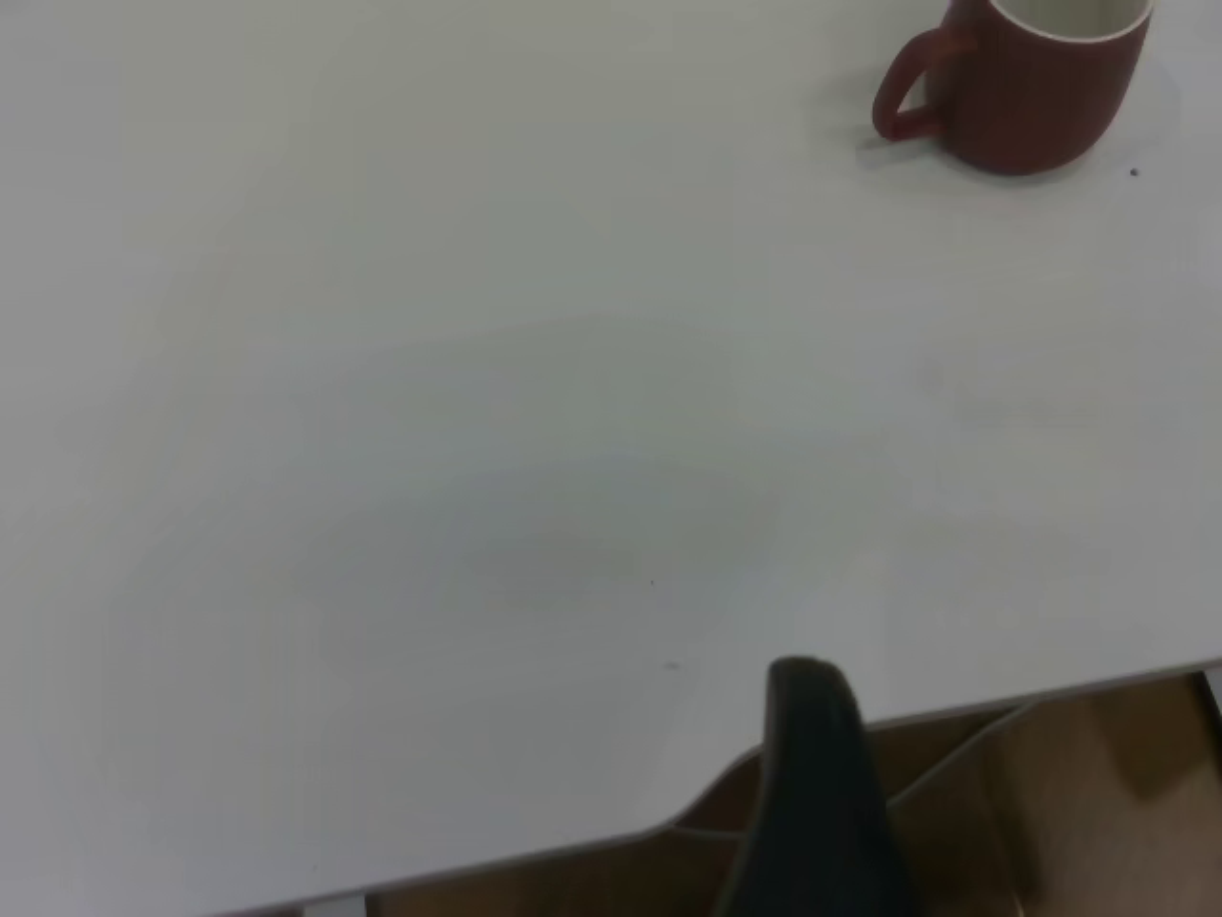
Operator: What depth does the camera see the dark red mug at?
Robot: Approx. 20.8 inches.
